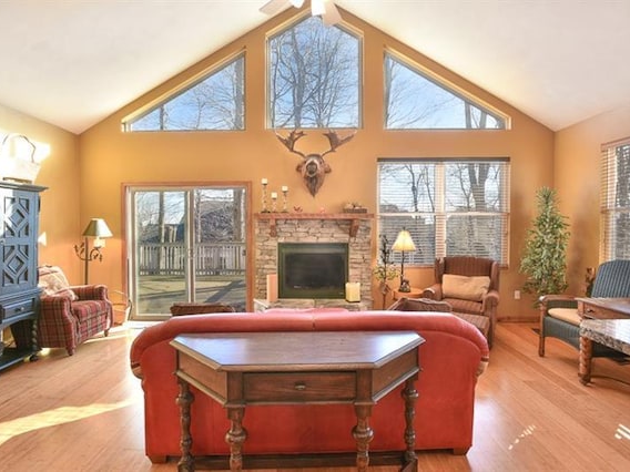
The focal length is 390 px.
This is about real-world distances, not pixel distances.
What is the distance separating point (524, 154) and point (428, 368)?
485cm

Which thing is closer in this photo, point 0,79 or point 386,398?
point 386,398

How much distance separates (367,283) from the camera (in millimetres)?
5851

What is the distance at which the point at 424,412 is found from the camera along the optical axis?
92.5 inches

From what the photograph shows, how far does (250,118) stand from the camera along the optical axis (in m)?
5.98

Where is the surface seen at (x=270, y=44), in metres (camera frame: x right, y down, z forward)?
(-0.70, -2.98, 6.11)

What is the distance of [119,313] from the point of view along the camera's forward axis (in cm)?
584

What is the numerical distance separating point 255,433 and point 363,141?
464 cm

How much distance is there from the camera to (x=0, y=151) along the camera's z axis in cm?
439

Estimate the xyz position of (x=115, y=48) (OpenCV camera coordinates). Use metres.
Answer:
(-2.34, -2.21, 4.58)

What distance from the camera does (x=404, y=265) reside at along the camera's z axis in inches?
237

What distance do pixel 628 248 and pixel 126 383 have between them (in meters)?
5.58

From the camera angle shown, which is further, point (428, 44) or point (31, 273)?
point (428, 44)

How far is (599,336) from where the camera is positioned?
5.04 ft

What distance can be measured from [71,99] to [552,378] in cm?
640

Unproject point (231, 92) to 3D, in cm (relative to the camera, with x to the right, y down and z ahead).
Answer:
(-130, -223, 607)

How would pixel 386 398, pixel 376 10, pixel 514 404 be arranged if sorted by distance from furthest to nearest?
1. pixel 376 10
2. pixel 514 404
3. pixel 386 398

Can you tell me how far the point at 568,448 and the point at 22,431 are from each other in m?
3.63

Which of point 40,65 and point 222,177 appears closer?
point 40,65

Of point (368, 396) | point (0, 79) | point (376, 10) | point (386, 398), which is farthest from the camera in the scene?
point (376, 10)

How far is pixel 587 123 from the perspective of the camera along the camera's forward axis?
17.1ft

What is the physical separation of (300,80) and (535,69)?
10.6 ft

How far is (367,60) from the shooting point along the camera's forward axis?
5.99m
